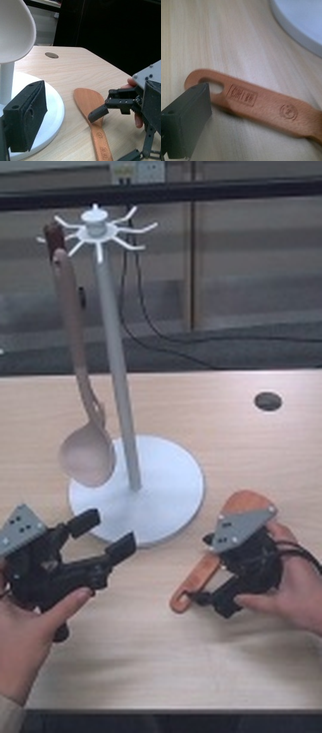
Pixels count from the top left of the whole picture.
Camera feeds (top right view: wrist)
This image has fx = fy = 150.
**Estimate how far from the lens the handle at column 274, row 110 is.**
About 9.6 cm.

**What's the distance from my viewpoint to the spot at column 183, row 111?**
About 6.4 cm.

**How far from the camera would you say the spot at column 312, row 23 is?**
About 13.6 cm.

**What's the distance from my viewpoint to the spot at column 273, row 117?**
About 9.4 cm.

**Nearer to camera: the spot at column 307, row 60, or the spot at column 268, row 95?**
The spot at column 268, row 95.

**What distance is there between the handle at column 274, row 110 and the spot at column 268, row 95?**
About 1.1 cm.

